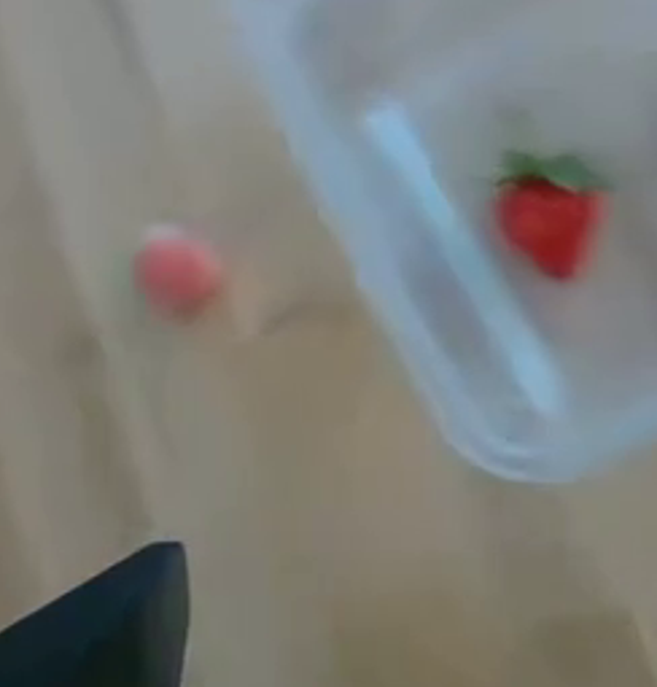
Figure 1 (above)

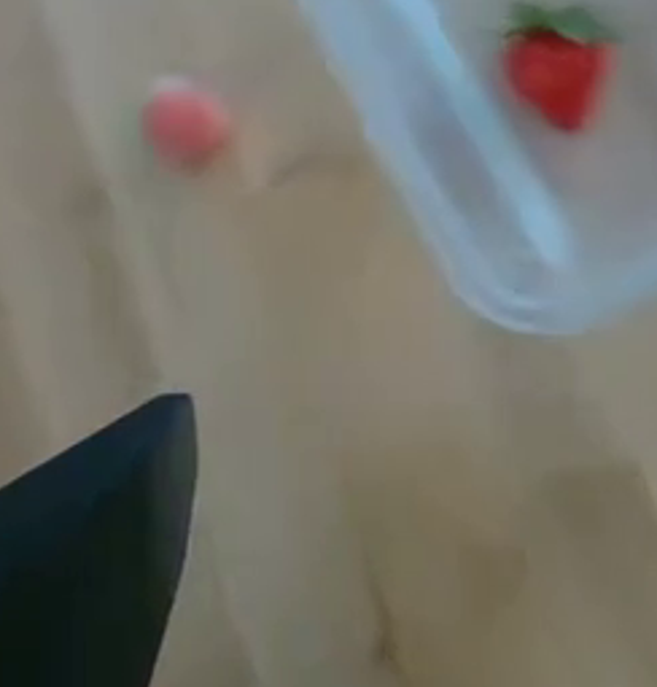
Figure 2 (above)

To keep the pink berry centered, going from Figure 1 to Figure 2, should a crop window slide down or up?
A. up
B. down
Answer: A
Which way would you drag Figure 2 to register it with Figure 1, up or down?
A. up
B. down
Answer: B
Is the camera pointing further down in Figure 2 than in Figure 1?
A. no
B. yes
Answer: B
